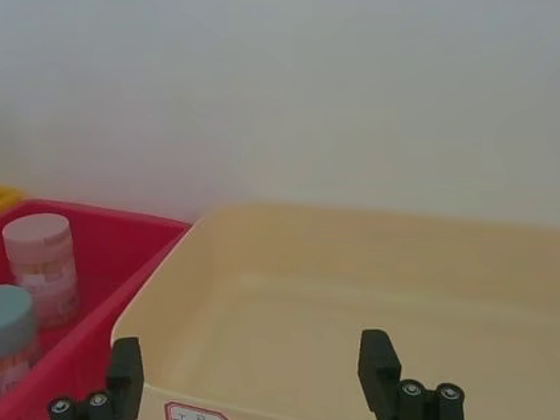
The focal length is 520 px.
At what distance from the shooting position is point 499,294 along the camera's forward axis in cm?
42.7

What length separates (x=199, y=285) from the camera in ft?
1.351

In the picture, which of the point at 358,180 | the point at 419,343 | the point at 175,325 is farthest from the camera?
the point at 358,180

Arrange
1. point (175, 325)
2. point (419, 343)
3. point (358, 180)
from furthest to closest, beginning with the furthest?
point (358, 180), point (419, 343), point (175, 325)

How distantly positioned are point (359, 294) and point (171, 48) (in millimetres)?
263

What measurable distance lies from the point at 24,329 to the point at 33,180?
265 mm

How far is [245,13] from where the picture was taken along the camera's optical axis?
16.06 inches

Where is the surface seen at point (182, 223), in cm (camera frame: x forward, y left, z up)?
(43.2, 8.3, -1.1)

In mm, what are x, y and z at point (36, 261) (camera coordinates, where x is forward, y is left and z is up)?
(366, 179, -38)

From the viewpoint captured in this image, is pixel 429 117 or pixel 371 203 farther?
pixel 371 203

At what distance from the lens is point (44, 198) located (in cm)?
50.8

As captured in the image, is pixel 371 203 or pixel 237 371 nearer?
pixel 237 371

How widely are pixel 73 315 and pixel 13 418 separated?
17.4 centimetres

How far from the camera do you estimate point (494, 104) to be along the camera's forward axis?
15.43 inches

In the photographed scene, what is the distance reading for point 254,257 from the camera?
467mm

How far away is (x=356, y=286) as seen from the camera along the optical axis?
46.2cm

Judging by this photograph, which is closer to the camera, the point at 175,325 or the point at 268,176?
the point at 175,325

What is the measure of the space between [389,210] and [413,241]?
1.29 inches

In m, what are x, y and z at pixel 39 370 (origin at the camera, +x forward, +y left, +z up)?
(0.254, 0.125, -0.083)

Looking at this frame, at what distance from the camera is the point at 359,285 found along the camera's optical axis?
46.1 centimetres

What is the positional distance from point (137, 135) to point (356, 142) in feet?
0.639

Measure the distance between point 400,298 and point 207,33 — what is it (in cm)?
27.1

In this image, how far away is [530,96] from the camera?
384mm
